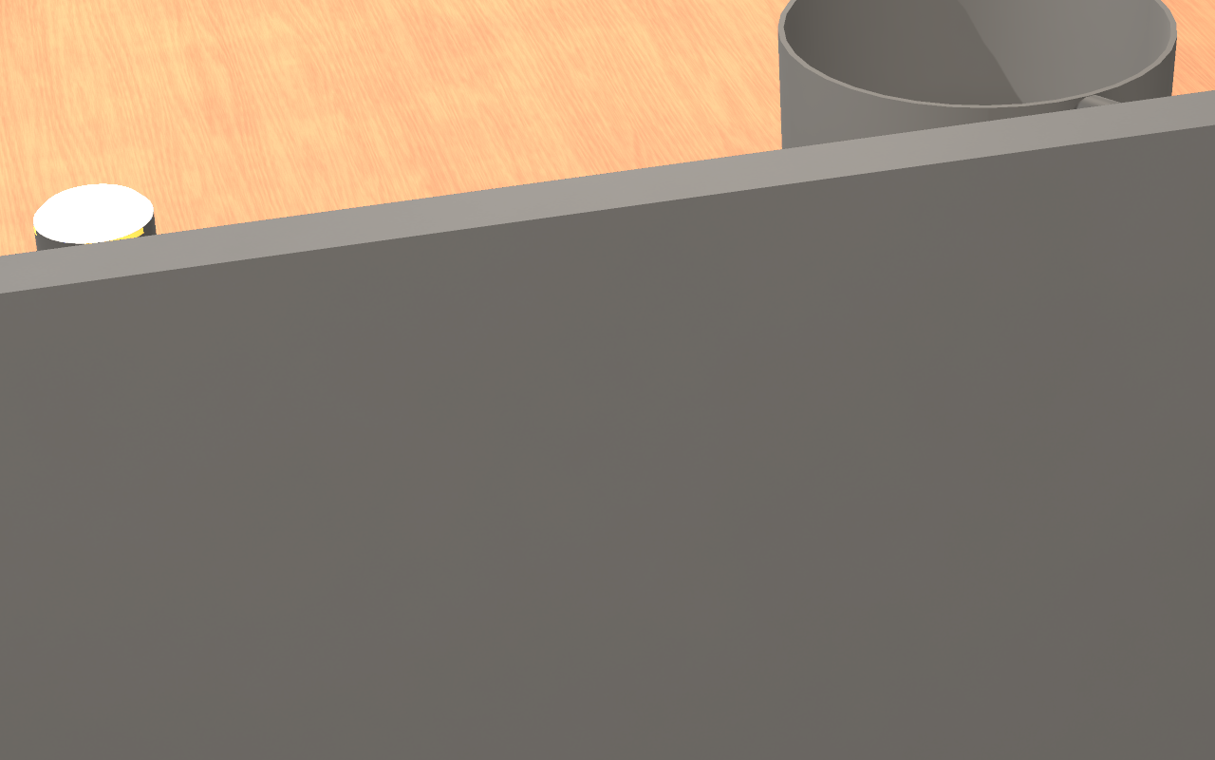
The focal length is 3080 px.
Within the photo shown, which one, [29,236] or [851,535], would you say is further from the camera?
[29,236]

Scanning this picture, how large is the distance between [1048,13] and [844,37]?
0.110m

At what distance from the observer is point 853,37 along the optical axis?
1.643 meters

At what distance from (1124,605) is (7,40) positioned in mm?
1164

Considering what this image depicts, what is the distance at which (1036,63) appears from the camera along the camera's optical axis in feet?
5.439

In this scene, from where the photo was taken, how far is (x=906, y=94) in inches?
65.89

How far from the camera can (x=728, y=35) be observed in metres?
1.843

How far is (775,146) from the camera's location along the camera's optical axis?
5.600ft

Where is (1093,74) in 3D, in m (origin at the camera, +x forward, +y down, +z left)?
(1.638, -0.162, -0.258)

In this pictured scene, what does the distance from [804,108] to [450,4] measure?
42.9cm

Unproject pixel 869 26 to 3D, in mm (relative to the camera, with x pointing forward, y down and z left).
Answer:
(1646, -189, -140)

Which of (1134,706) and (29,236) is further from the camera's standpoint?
(29,236)

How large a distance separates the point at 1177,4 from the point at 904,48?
27.7 cm

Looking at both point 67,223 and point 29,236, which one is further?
point 29,236

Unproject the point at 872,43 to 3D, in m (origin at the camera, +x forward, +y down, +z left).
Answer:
(1.651, -0.180, -0.142)

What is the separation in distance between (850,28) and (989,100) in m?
0.094

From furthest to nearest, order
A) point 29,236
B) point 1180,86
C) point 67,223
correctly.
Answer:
1. point 1180,86
2. point 29,236
3. point 67,223

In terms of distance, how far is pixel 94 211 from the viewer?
1.361 m

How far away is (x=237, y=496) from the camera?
2.553 ft

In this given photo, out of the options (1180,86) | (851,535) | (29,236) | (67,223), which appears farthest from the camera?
(1180,86)

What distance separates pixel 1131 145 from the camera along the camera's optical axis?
79.2 centimetres

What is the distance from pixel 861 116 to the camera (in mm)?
1496

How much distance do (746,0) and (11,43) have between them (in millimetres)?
448
